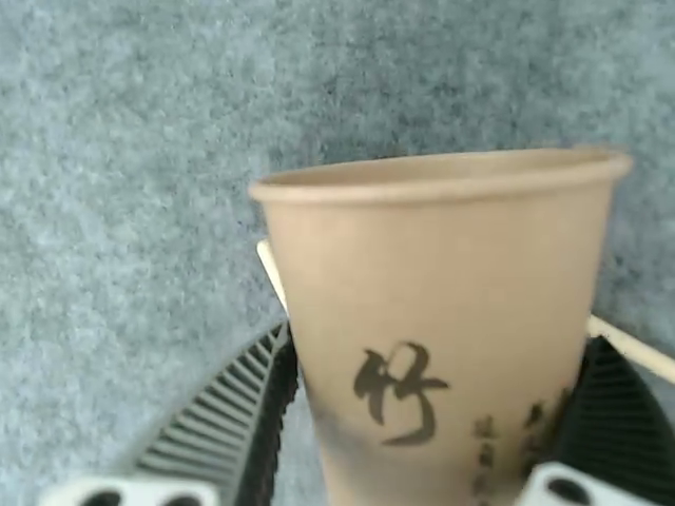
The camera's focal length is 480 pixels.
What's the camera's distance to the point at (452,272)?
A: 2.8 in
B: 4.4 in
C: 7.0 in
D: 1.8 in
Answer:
A
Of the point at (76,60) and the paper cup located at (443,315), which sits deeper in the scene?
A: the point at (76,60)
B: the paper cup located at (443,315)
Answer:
A
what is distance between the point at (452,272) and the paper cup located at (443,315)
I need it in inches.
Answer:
0.3 in
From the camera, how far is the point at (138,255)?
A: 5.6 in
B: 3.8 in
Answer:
A
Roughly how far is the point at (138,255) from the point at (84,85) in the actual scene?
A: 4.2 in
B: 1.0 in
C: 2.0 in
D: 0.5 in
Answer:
C
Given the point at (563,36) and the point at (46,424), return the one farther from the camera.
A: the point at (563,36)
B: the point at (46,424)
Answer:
B
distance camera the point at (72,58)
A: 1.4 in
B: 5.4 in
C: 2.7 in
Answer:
B
